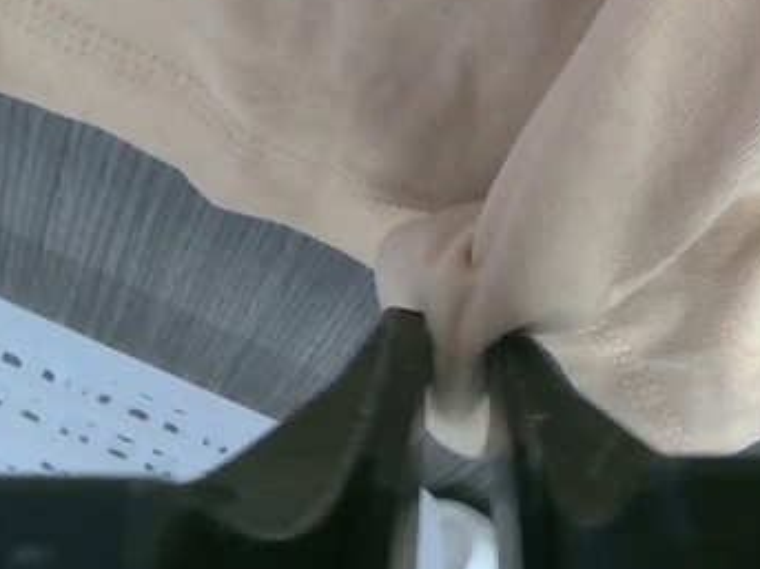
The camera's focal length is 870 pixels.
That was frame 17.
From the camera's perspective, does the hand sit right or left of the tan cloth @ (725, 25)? Left
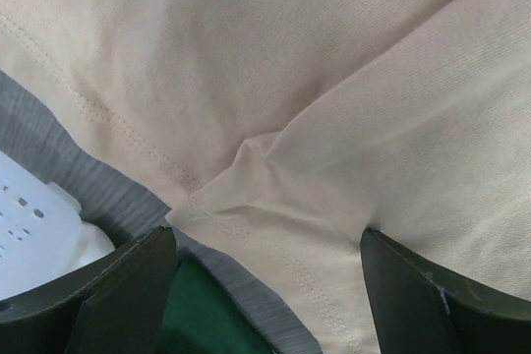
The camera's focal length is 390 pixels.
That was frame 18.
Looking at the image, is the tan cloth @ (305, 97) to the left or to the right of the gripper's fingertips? Right
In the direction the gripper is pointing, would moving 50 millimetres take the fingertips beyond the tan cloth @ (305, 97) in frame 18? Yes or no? Yes
